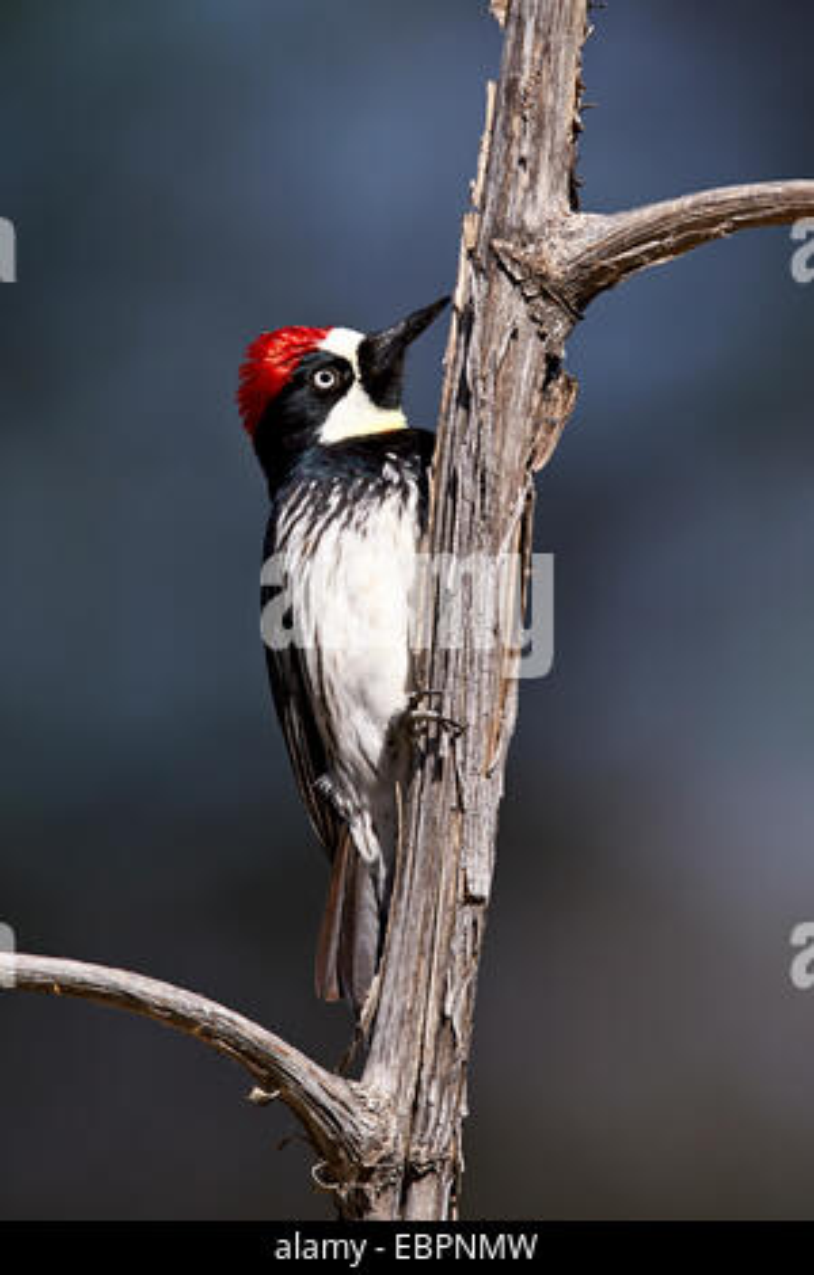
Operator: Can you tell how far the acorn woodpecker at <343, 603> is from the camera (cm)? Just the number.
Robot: 61.9
